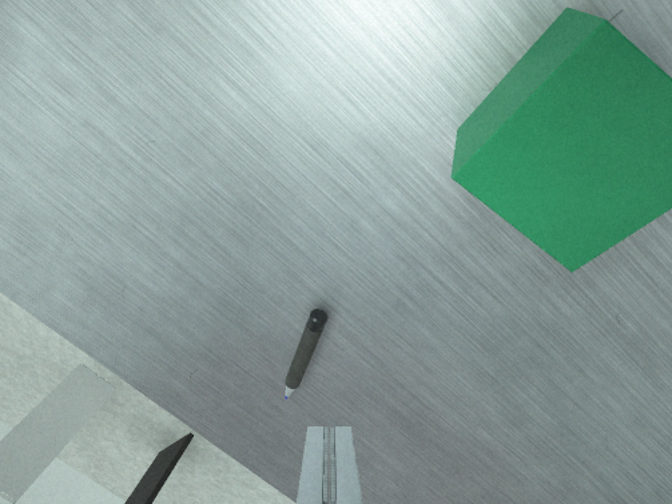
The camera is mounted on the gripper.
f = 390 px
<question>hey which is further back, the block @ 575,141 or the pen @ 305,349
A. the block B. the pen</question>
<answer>B</answer>
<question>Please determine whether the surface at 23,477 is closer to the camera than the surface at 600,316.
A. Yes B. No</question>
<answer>B</answer>
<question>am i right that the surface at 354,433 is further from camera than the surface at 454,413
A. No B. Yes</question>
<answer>B</answer>
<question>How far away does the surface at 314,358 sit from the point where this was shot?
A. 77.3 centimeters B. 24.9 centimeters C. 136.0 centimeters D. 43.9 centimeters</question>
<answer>B</answer>
